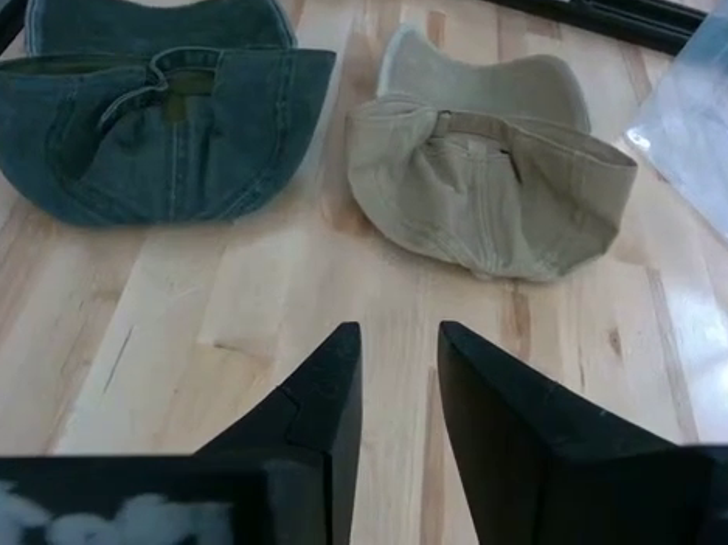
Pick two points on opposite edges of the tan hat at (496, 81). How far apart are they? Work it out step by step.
Real size ≈ 14.6 cm
Opposite edges: (384, 58), (583, 100)
Size in the image = √((583 − 384)² + (100 − 58)²) = 203 px
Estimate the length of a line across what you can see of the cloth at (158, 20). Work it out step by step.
Real size ≈ 16.0 cm
Opposite edges: (25, 20), (287, 20)
Size in the image = 287 − 25 = 262 px
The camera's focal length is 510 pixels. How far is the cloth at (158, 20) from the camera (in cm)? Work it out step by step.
Distance from the camera = focal length × real size / size in the image = 510 × 16.0 / 262 = 31.1 cm
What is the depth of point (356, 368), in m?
0.08
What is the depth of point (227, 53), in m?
0.35
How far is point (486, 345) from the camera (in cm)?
9.3
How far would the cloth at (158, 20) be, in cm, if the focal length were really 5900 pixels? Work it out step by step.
Distance from the camera = focal length × real size / size in the image = 5900 × 16.0 / 262 = 360.3 cm
